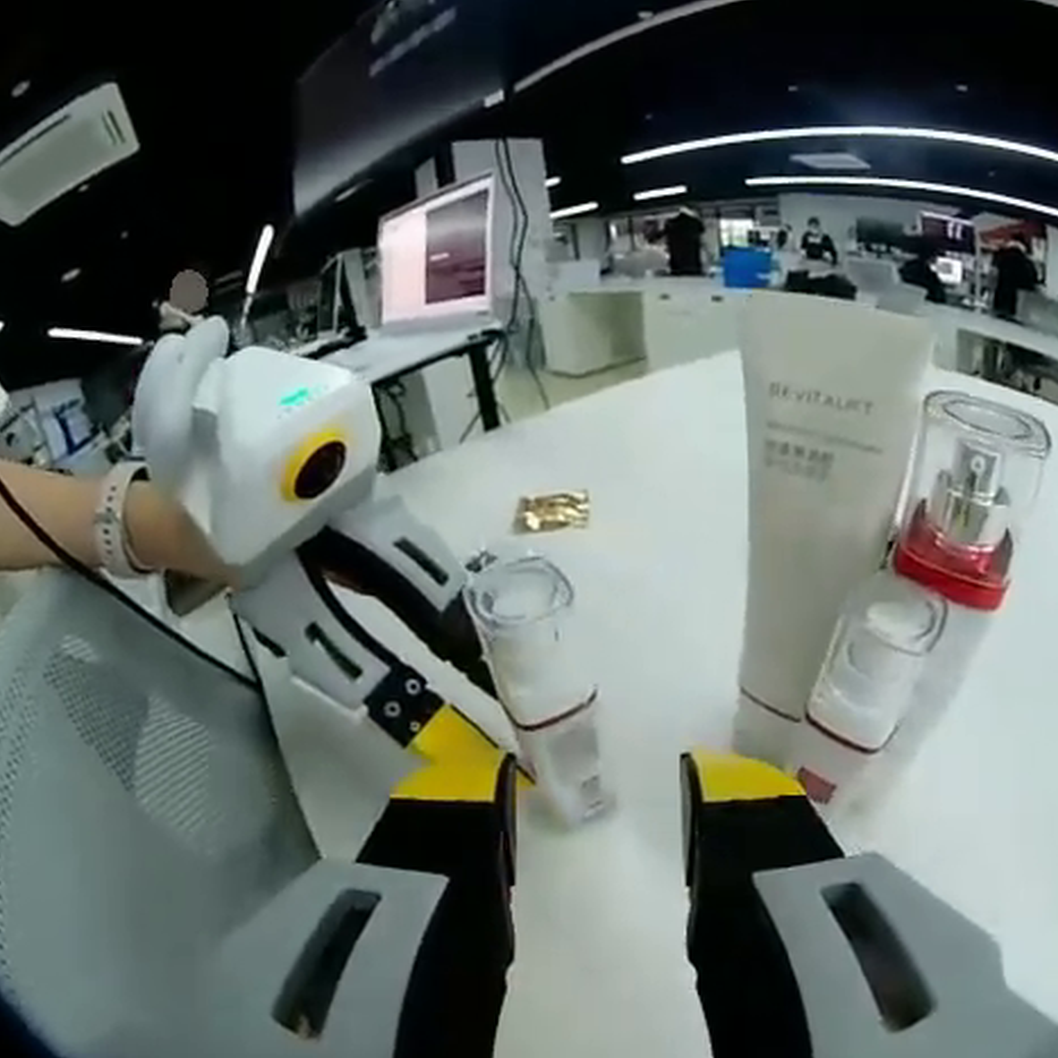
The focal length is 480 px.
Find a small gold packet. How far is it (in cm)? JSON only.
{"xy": [544, 513], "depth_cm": 41.7}
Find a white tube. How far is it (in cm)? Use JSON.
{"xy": [830, 365], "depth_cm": 11.5}
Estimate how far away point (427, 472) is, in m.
0.540
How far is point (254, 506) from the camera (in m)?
0.118
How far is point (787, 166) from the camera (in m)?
3.657
